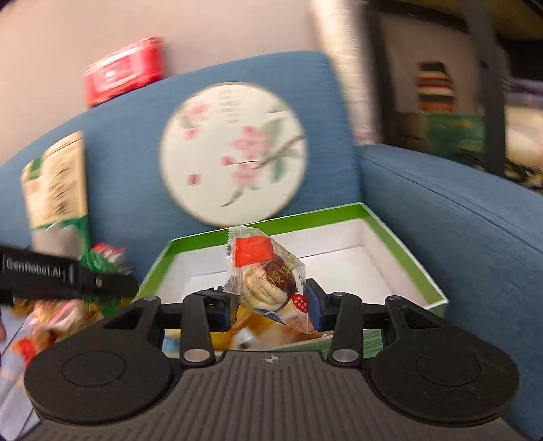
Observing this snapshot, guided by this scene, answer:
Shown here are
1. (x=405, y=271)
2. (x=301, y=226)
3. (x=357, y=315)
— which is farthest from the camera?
(x=301, y=226)

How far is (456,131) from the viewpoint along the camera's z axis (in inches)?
12.81

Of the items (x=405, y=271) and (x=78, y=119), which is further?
(x=78, y=119)

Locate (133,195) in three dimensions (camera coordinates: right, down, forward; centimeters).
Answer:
(-22.2, -4.3, 35.2)

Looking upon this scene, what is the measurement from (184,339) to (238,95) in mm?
315

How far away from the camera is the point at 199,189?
1.111 ft

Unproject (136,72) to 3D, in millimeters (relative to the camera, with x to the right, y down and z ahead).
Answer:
(-246, -269, 344)

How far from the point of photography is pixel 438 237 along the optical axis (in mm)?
189

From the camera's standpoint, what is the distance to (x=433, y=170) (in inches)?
9.13

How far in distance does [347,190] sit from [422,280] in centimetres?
19.8

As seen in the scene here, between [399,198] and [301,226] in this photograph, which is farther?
[301,226]

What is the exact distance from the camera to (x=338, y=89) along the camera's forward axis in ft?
1.15

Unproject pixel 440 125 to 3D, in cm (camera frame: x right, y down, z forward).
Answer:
(27.2, -16.0, 32.7)

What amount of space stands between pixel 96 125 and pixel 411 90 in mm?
595

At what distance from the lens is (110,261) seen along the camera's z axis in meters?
0.31

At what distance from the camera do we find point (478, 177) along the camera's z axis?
0.19 metres

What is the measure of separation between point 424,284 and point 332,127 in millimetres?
256

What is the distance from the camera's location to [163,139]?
0.32 meters

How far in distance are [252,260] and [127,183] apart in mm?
322

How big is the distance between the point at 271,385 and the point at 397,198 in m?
0.27

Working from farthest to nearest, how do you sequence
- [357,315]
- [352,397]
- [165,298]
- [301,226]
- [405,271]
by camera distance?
[301,226], [165,298], [405,271], [357,315], [352,397]

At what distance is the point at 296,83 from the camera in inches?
13.54
